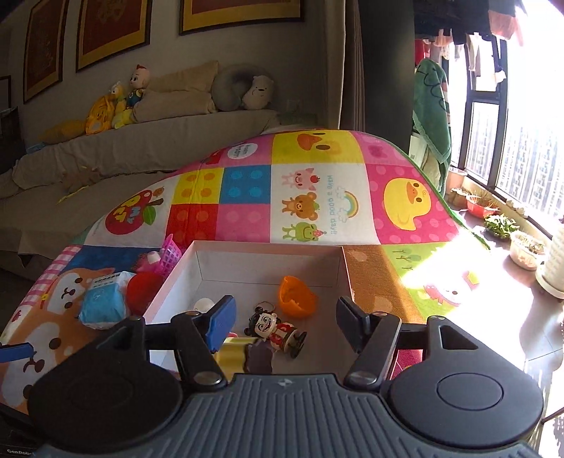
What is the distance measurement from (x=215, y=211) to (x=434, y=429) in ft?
1.606

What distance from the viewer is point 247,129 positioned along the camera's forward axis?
1126mm

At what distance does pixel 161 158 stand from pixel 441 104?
4.983ft

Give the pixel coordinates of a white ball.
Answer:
[202,304]

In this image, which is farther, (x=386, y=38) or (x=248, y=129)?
(x=248, y=129)

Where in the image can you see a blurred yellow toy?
(232, 352)

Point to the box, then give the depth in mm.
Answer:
(268, 261), 341 mm

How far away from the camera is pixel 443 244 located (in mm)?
454

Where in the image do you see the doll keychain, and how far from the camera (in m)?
(275, 327), 0.262 m

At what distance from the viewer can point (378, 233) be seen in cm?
48.5

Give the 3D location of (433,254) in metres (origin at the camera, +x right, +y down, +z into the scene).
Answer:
(0.273, 0.030, 0.432)

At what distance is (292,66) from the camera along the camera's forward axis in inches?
45.36

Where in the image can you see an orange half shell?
(295, 296)

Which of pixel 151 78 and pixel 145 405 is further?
pixel 151 78

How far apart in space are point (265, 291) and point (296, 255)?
65 mm

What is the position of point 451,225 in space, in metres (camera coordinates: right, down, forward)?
(0.363, -0.027, 0.491)

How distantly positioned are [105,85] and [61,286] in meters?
1.616

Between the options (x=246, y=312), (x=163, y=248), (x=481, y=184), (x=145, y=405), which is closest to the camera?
(x=145, y=405)

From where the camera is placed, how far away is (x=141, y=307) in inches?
10.88

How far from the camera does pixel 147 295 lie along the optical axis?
0.291 m

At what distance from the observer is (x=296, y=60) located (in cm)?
113.7

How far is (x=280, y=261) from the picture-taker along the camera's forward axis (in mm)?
339
